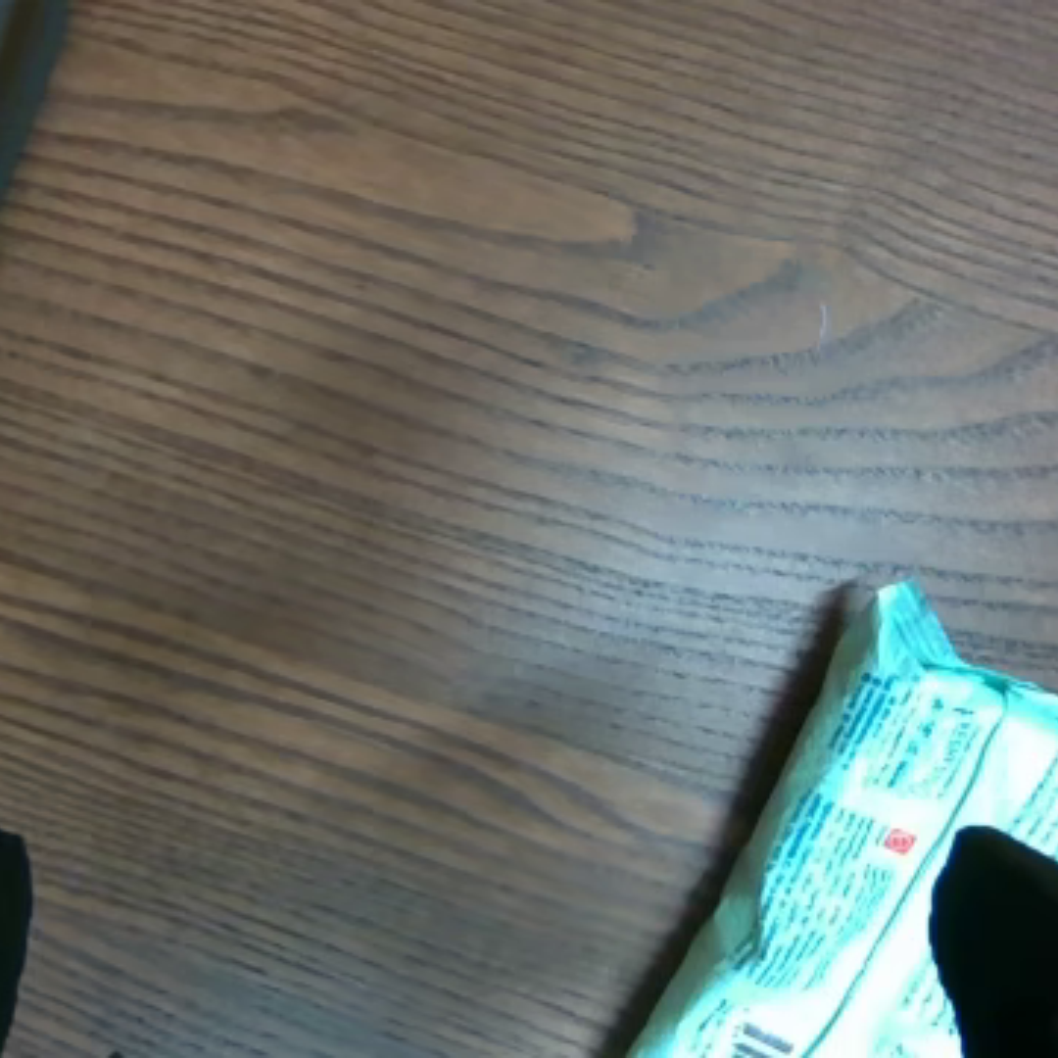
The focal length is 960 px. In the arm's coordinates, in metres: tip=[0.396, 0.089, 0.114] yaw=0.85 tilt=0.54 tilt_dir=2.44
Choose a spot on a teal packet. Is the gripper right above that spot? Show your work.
Teal packet: pixel (941, 747)
Going straight down, the gripper lands at: (473, 727)
Error right in the picture ≈ 0.091 m
Error up in the picture ≈ 0.000 m
Picture right, in the arm's axes = (cos(yaw), sin(yaw)) = (cos(0.85), sin(0.85)) = (0.660, 0.751)
Picture up, in the arm's axes = (-sin(yaw), cos(yaw)) = (-0.751, 0.660)
Move = error right × picture right + error up × picture up = 0.091 × (0.660, 0.751) + 0.000 × (-0.751, 0.660) = (0.060, 0.068) m
Goal = tip + move = (0.396, 0.089) + (0.060, 0.068) = (0.456, 0.157) m
Distance to move = √(0.060² + 0.068²) = 0.091 m
Lined up (within 0.02 m)? 0.091 ≥ 0.02, so no
